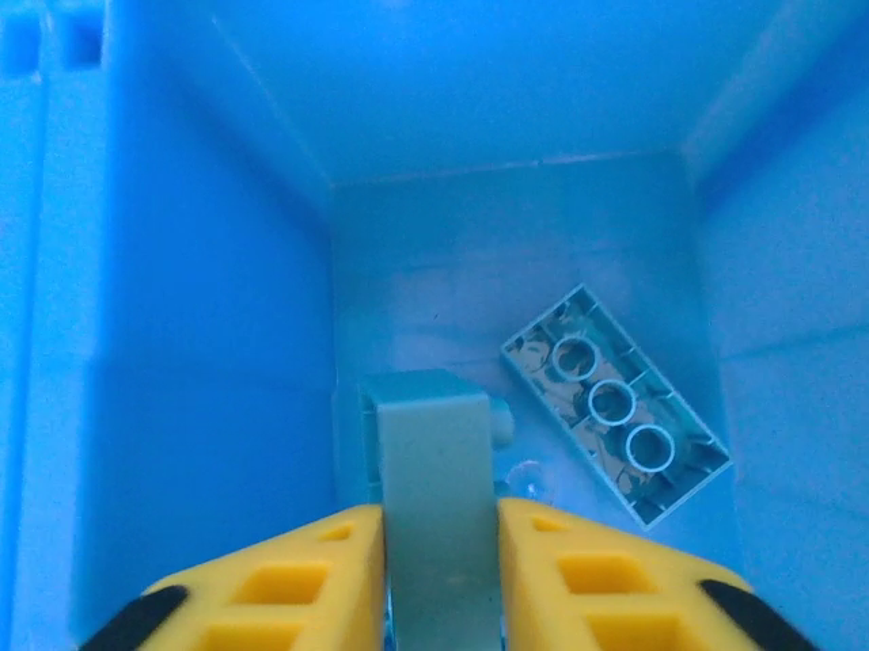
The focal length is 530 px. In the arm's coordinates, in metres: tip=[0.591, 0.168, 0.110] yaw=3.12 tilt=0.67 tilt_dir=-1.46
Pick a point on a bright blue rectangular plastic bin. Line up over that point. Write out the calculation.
Bright blue rectangular plastic bin: at (269, 202)
Where the gripper would land: (442, 526)
Gap right in the picture ≈ -0.046 m
Gap up in the picture ≈ 0.076 m
Picture right, in the arm's axes = (cos(yaw), sin(yaw)) = (cos(3.12), sin(3.12)) = (-1.000, 0.022)
Picture up, in the arm's axes = (-sin(yaw), cos(yaw)) = (-0.022, -1.000)
Move = gap right × picture right + gap up × picture up = -0.046 × (-1.000, 0.022) + 0.076 × (-0.022, -1.000) = (0.044, -0.077) m
Target = tip + move = (0.591, 0.168) + (0.044, -0.077) = (0.635, 0.091) m
Distance to move = √(0.044² + (-0.077)²) = 0.089 m
Lined up before moving (within 0.02 m)? 0.089 ≥ 0.02, so no
